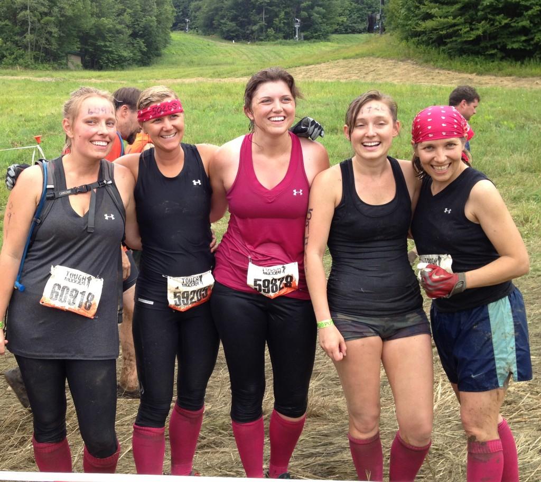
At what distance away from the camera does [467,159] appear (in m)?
2.93

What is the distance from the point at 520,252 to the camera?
8.64ft

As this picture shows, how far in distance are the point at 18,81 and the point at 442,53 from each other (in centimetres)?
1854

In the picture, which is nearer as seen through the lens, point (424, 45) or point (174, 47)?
point (424, 45)

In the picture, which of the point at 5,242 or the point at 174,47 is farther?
the point at 174,47

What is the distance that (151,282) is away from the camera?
3037 mm

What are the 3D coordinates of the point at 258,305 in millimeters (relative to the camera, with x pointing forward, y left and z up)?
(3000, 55, -296)

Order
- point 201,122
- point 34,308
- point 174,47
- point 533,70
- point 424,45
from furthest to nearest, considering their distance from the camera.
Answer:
point 174,47 → point 424,45 → point 533,70 → point 201,122 → point 34,308

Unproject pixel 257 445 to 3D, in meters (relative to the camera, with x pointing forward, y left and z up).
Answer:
(3.20, 0.06, -1.00)

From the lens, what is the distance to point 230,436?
401 centimetres

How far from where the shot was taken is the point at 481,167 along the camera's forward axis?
1084 cm

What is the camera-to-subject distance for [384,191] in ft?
9.53

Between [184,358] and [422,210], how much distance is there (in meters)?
1.31

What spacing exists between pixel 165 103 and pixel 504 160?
922 centimetres

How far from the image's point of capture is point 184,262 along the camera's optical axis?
3018mm

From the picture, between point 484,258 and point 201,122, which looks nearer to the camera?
point 484,258

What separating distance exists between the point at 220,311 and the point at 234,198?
523 millimetres

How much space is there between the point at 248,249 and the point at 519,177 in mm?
8292

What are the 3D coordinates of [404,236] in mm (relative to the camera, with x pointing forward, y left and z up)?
(2947, -607, 20)

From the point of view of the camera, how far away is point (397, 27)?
114 feet

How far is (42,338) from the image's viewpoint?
2689 millimetres

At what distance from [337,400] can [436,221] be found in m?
2.04

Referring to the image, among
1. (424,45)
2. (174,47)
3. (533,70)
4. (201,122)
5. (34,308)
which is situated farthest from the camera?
(174,47)
